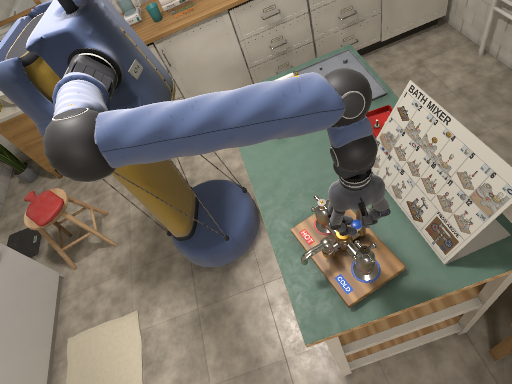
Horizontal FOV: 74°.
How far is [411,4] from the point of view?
2461mm

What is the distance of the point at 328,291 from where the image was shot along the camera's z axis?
3.131 feet

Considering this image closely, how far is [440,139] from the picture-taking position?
88.5cm

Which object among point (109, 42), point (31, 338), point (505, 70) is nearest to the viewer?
point (109, 42)

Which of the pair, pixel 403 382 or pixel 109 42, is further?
pixel 403 382

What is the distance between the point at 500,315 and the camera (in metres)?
1.503

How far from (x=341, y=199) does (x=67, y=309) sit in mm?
2148

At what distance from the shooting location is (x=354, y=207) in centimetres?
67.2

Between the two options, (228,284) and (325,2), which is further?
(325,2)

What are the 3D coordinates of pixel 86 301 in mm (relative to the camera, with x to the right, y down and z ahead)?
(-1073, 693, 2151)

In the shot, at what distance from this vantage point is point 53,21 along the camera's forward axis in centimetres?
102.1

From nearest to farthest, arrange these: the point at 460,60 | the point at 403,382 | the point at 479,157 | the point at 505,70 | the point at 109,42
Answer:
the point at 479,157, the point at 109,42, the point at 403,382, the point at 505,70, the point at 460,60

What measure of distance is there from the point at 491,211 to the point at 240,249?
4.502 ft

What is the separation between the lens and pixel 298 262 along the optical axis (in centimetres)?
102.8

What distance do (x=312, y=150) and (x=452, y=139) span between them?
497mm

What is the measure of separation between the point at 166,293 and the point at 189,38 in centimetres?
163.0

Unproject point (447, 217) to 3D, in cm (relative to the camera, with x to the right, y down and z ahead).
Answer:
(49.8, 6.6, 88.4)

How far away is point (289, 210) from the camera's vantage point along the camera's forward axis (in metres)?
1.141

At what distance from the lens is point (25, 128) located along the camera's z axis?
2.498m

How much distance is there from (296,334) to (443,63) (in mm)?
2145

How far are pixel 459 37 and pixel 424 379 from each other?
2401 mm

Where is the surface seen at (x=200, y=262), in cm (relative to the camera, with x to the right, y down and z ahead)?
(-32.3, 41.0, 197.8)

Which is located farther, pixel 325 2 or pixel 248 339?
pixel 325 2
